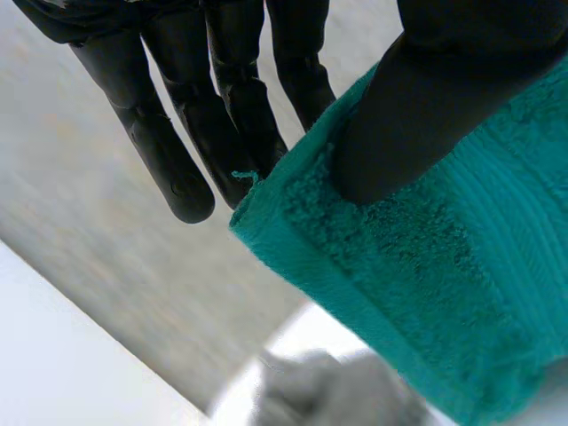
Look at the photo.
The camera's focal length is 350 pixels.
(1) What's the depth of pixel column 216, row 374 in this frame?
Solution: Depth: 73.0 cm.
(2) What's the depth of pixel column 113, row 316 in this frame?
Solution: Depth: 68.3 cm.
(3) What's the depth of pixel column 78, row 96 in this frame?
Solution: Depth: 64.2 cm.
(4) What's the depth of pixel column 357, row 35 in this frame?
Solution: Depth: 73.9 cm.
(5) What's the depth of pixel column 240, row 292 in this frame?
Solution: Depth: 72.8 cm.
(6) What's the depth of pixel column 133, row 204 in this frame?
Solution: Depth: 67.5 cm.
